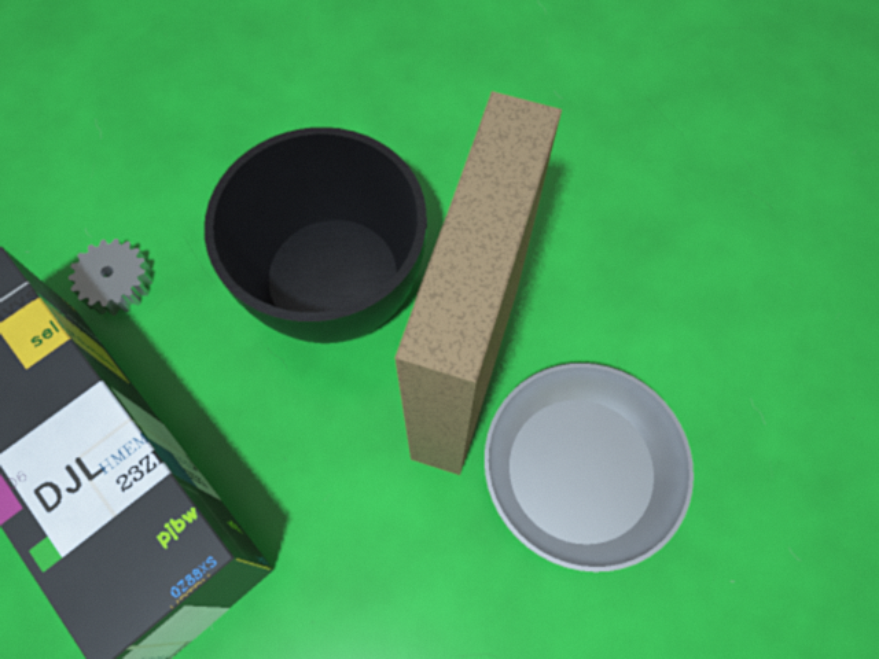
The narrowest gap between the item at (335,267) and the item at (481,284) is 0.023 m.
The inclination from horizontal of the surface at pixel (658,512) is 47 degrees.
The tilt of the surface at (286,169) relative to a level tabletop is 83 degrees.
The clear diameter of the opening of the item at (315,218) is 0.107 m.
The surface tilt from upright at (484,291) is 90 degrees.
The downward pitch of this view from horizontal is 68 degrees.
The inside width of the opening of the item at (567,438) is 0.105 m.
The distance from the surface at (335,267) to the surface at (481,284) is 0.208 m.
